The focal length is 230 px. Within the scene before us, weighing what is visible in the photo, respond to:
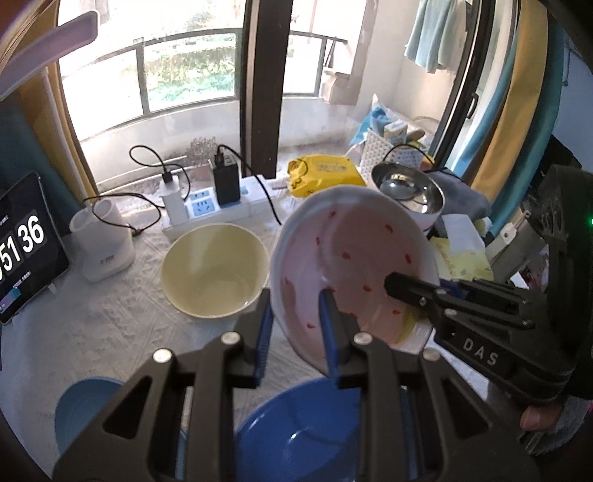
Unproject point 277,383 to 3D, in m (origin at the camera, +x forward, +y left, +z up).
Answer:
(0.206, 0.019, -0.153)

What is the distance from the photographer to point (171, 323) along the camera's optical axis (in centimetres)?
23.2

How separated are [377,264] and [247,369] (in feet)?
0.443

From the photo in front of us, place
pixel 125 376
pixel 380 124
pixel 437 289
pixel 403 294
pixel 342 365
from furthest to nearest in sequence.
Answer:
pixel 380 124
pixel 125 376
pixel 403 294
pixel 437 289
pixel 342 365

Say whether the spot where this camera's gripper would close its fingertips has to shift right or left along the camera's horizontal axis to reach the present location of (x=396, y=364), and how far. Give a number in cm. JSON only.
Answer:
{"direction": "right", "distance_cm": 3.8}

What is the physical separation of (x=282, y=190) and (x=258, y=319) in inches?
13.45

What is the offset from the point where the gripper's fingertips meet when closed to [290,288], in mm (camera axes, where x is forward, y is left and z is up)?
(22, 3, 1)

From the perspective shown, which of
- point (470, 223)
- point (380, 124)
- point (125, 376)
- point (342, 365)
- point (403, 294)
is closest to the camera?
point (342, 365)

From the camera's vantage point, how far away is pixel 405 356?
0.234 ft

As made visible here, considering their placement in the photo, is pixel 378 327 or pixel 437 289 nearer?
pixel 437 289

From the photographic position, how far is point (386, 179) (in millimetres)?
314

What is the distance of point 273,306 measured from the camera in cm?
10.5

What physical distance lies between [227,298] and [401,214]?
216 millimetres

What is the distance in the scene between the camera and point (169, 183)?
277 mm

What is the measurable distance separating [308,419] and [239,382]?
0.151 meters

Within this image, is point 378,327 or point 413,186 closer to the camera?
point 378,327

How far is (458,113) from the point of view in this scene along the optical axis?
0.641 meters

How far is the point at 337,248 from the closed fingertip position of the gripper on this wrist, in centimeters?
6.4

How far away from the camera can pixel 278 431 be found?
143 mm

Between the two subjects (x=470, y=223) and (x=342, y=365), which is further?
(x=470, y=223)

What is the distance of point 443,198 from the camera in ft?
0.898

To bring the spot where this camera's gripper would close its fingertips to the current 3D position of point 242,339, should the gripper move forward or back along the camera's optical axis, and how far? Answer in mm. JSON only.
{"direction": "back", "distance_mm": 52}

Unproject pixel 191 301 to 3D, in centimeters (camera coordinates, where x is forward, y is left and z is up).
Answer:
(24.2, 12.3, -7.4)

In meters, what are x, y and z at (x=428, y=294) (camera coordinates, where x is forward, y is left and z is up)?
(0.125, -0.086, -0.035)

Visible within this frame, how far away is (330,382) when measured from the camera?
0.479 ft

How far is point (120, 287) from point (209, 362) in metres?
0.283

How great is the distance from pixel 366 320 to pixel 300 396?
0.079m
